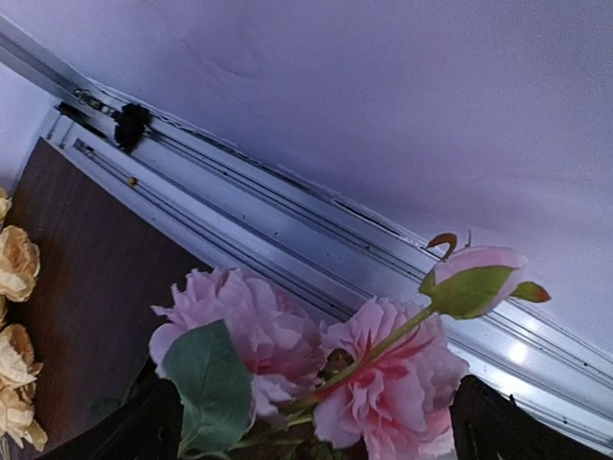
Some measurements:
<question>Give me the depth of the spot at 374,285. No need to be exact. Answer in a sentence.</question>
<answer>It's about 174 millimeters away.</answer>
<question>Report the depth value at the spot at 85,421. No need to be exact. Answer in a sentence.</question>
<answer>I'd say 164 millimeters.</answer>
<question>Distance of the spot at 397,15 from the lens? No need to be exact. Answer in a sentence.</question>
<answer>It's roughly 51 millimeters from the lens.</answer>
